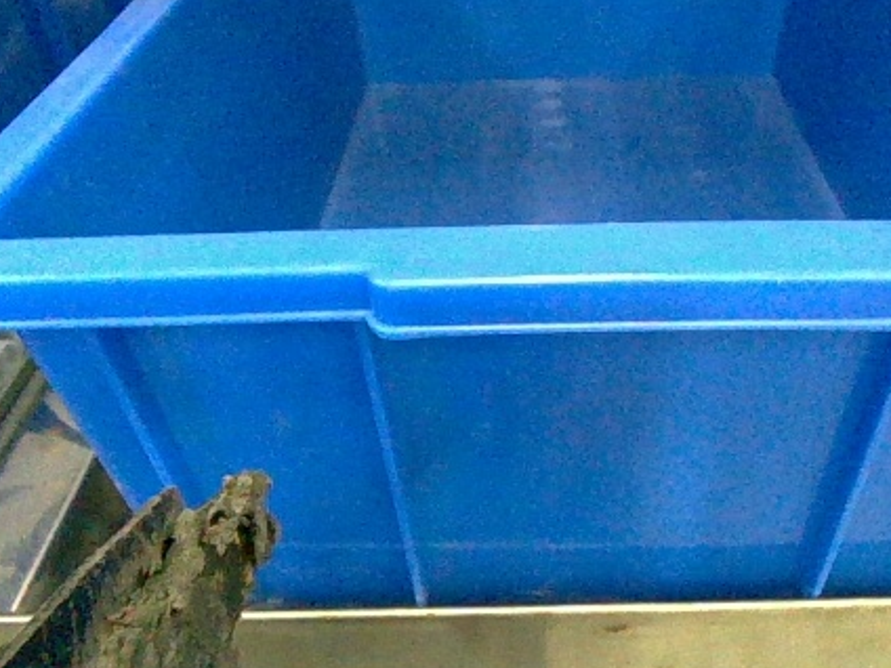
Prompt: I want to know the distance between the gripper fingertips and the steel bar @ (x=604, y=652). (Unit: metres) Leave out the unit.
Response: 0.20

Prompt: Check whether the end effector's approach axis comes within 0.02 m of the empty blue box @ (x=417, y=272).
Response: No

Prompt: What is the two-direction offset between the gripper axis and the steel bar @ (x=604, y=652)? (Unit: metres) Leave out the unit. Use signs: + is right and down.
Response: 0.01, 0.17

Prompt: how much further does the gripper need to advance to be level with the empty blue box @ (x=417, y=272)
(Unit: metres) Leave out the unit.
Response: 0.08

